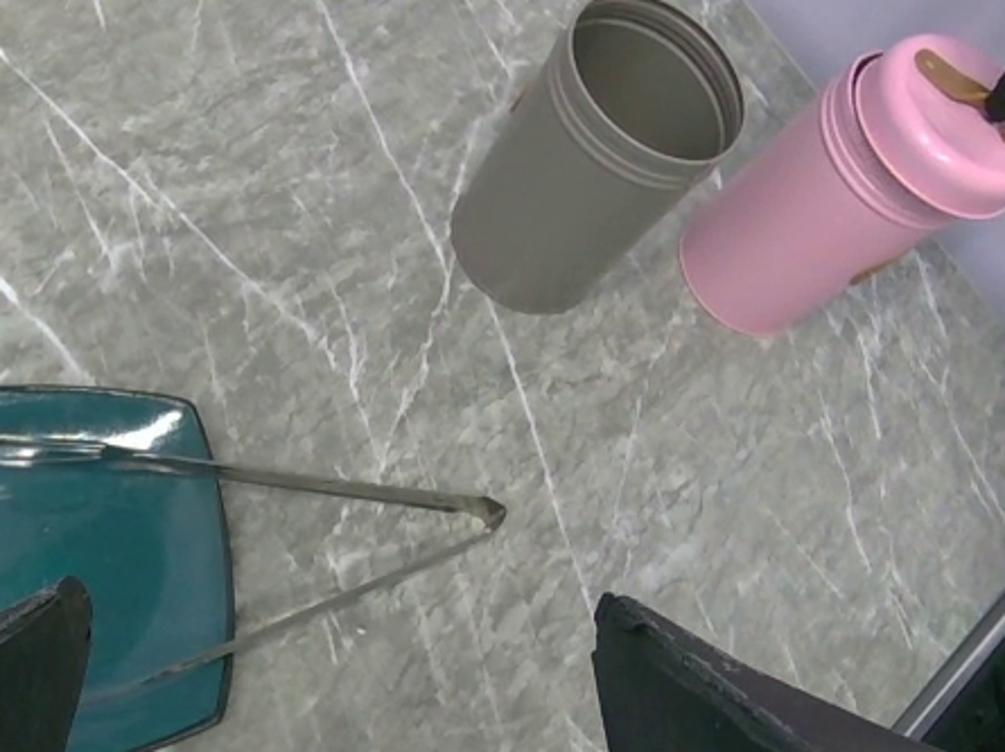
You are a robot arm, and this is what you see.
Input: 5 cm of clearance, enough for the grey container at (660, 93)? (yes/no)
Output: no
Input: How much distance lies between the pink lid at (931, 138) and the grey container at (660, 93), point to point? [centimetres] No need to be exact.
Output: 14 cm
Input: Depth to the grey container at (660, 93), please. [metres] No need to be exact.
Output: 0.50 m
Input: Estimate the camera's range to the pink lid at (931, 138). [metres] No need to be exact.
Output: 0.45 m
